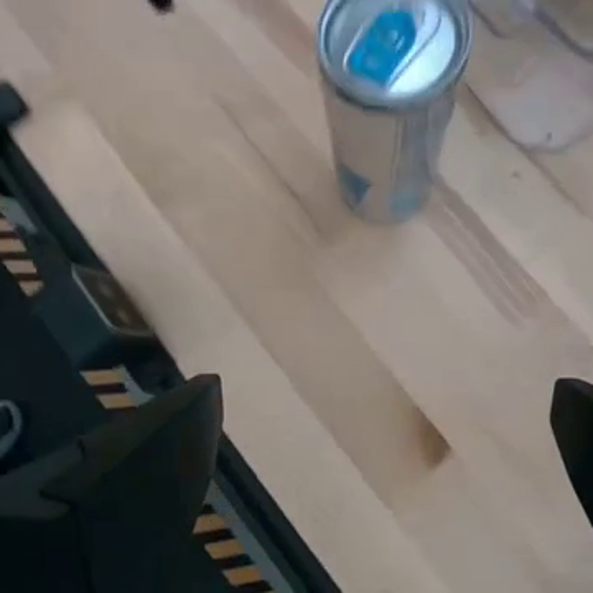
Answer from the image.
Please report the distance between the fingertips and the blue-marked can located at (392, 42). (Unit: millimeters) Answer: Approx. 125 mm.
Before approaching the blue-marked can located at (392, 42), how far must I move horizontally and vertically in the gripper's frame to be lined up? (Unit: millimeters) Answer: 7 mm to the right, 74 mm up.
